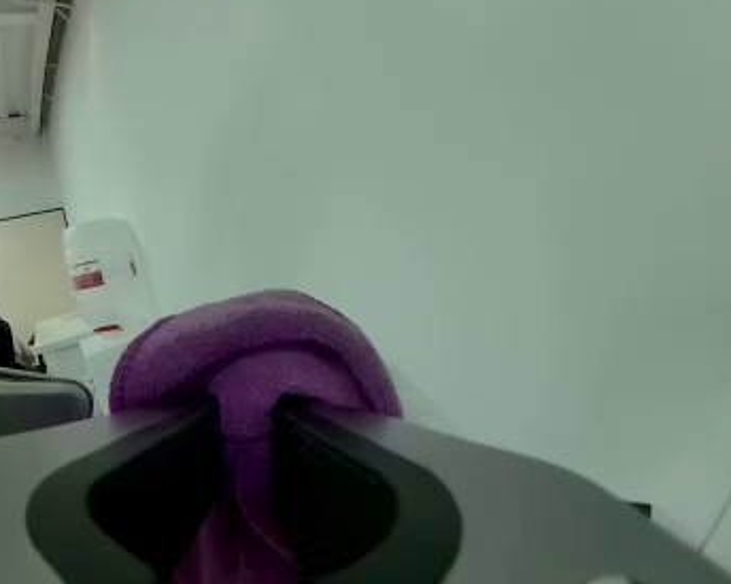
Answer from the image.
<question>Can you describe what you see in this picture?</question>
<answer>My gripper is holding a folded purple cloth in front of a plain pale wall, with a water-cooler-like object with a clear bottle on top off to the left.</answer>
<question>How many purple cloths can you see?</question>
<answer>I can see one purple cloth.</answer>
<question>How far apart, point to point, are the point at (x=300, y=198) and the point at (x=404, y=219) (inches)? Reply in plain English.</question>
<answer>I'd say 7.2 inches.</answer>
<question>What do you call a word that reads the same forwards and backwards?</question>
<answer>It is called a palindrome.</answer>
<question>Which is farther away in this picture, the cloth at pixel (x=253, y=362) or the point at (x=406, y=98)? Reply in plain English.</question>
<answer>The point at (x=406, y=98) is further away.</answer>
